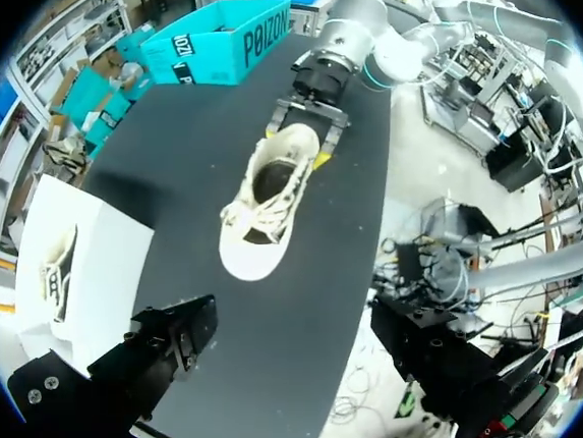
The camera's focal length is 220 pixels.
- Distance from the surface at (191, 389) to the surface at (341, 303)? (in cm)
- Approximately 29.4 cm.
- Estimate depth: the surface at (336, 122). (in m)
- Approximately 0.322 m.
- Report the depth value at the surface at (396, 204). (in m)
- Approximately 1.124 m.
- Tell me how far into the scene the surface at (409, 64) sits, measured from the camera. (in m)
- Approximately 0.276 m.
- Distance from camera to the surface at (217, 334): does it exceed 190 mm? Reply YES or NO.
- YES.
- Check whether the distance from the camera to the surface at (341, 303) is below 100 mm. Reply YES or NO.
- NO.
